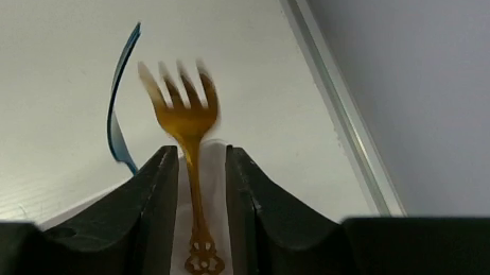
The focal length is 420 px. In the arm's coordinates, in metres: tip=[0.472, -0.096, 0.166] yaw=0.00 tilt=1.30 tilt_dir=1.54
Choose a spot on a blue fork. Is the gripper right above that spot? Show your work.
Blue fork: at (115, 136)
Going straight down, the gripper lands at: (178, 224)
Offset right in the picture: about -0.050 m
Offset up in the picture: about 0.064 m
Picture right, in the arm's axes = (cos(yaw), sin(yaw)) = (cos(0.00), sin(0.00)) = (1.000, 0.000)
Picture up, in the arm's axes = (-sin(yaw), cos(yaw)) = (0.000, 1.000)
Move = offset right * picture right + offset up * picture up = -0.050 * (1.000, 0.000) + 0.064 * (0.000, 1.000) = (-0.050, 0.064) m
New position = tip + move = (0.472, -0.096) + (-0.050, 0.064) = (0.422, -0.032) m
Distance to move = sqrt((-0.050)^2 + 0.064^2) = 0.081 m
Lined up (within 0.02 m)? 0.081 >= 0.02, so no
